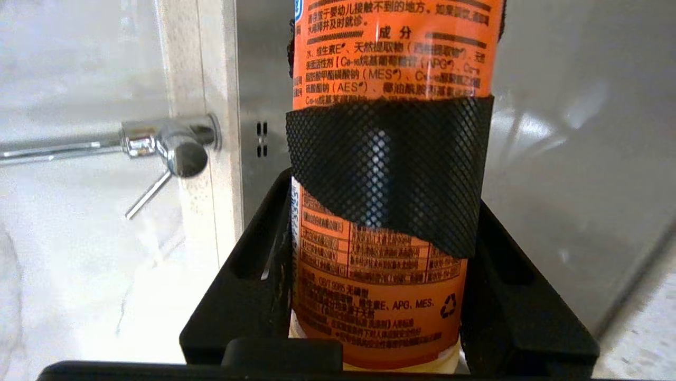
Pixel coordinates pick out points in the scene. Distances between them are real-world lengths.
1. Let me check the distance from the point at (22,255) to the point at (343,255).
0.557 metres
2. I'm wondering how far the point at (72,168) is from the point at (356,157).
0.491 metres
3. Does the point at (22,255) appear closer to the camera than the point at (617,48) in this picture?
no
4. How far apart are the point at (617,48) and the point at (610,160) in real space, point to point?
0.096 metres
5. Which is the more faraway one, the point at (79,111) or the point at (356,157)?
the point at (79,111)
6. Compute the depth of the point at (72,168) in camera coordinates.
0.430 metres
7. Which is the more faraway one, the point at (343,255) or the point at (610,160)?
the point at (610,160)
